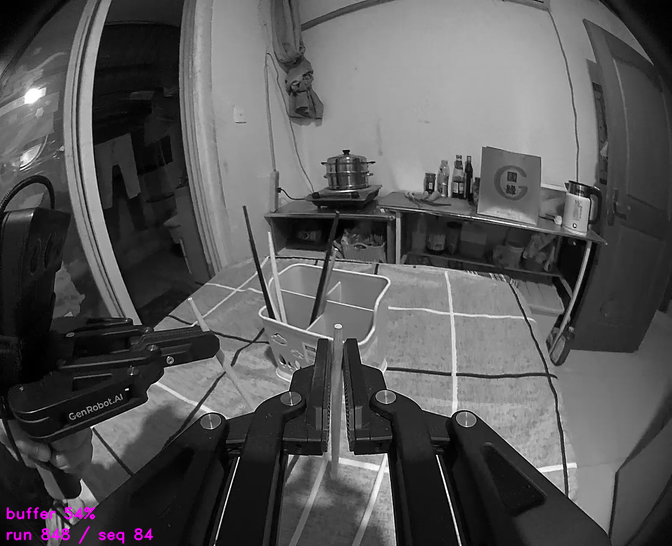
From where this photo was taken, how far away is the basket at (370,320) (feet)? about 0.9 feet
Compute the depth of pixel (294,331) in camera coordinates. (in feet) about 0.9 feet
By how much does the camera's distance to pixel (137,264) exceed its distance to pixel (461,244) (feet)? about 4.0 feet
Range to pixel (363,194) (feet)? about 4.1 feet
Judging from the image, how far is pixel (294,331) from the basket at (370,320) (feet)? about 0.3 feet
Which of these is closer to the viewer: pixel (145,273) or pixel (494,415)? pixel (494,415)
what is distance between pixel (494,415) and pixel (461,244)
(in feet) about 4.3 feet
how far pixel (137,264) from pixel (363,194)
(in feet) about 9.7 feet
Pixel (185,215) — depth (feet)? about 5.6 feet
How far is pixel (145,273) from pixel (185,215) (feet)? about 4.7 feet
